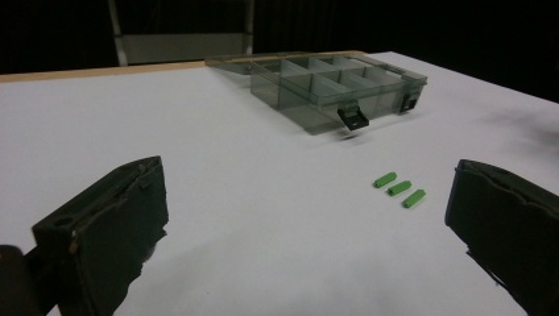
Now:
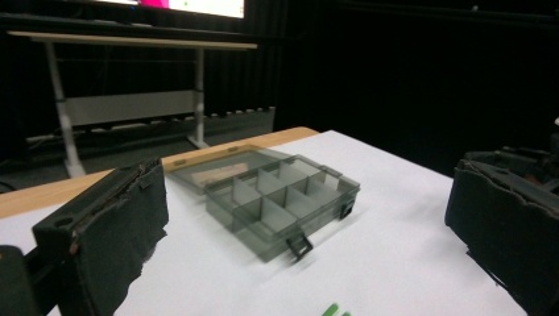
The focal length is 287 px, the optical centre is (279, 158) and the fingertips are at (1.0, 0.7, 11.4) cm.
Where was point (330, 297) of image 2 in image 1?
[388, 169]
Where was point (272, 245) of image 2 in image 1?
[321, 120]
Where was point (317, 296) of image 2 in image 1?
[372, 166]
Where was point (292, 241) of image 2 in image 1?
[344, 112]
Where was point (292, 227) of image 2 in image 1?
[346, 95]
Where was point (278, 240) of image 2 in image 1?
[329, 108]
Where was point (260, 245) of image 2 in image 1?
[307, 121]
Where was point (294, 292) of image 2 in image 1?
[345, 160]
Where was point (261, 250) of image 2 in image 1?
[309, 125]
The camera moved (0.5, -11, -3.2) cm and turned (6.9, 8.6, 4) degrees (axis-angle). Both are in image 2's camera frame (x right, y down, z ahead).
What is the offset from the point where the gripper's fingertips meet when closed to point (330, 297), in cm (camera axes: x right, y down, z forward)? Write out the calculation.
Match in image 1: (388, 169)
Lens distortion: small
Corrected for the turn = (388, 169) rotated by (-6.9, -8.6, -4) degrees = (344, 197)
Disparity in y = 197 - 297 = -100 px
Pixels from centre = 197 - 158 = 39 px
Depth = (focal length * move down - pixels from centre * move ahead) / disparity = (287 * (-11) - 39 * (-3.2)) / (-100) = (-3157 - (-124.8)) / (-100) = -3032.2 / (-100) = 30.3 cm
Right of the camera ≈ 5.4 cm
Down from the camera ≈ 14.9 cm
From the fingertips = (right, down, depth) - fingertips = (5.4, 14.9, 30.3) - (1.0, 0.7, 11.4) = (4.4, 14.2, 18.9) cm
If I closed now, would that point be between the fingertips? no
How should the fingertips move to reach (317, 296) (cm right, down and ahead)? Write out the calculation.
Match in image 1: (372, 166)
Lens distortion: small
Corrected for the turn = (372, 166) rotated by (-6.9, -8.6, -4) degrees = (328, 195)
Disparity in y = 195 - 296 = -101 px
Pixels from centre = 195 - 158 = 37 px
Depth = (focal length * move down - pixels from centre * move ahead) / disparity = (287 * (-11) - 37 * (-3.2)) / (-101) = (-3157 - (-118.4)) / (-101) = -3038.6 / (-101) = 30.1 cm
Right of the camera = (x - centre x) * depth / focal length = (317 - 279) * 30.1 / 287 = 4.0 cm
Down from the camera = (y - centre y) * depth / focal length = (296 - 158) * 30.1 / 287 = 14.5 cm
From the fingertips = (right, down, depth) - fingertips = (4.0, 14.5, 30.1) - (1.0, 0.7, 11.4) = (3.0, 13.8, 18.7) cm
If I closed now, would that point be between the fingertips? no
